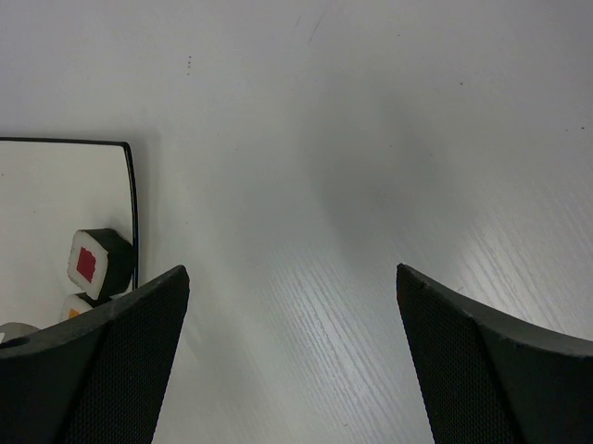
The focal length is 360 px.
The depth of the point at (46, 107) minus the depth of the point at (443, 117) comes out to 0.11m.
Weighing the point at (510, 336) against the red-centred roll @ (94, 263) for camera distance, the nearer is the point at (510, 336).
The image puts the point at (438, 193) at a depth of 0.21m.
